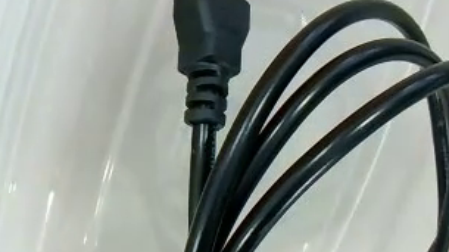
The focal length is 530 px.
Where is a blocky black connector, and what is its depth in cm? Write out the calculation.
Pixel: (211, 8)
Edges: (177, 33), (248, 33)
Apparent size = 248 - 177 = 71 px
True size: about 2.0 cm
Depth = focal length * true size / apparent size = 530 * 2.0 / 71 = 14.9 cm
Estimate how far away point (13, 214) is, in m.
0.228
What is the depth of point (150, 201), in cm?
24.6
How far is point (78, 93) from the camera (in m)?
0.219
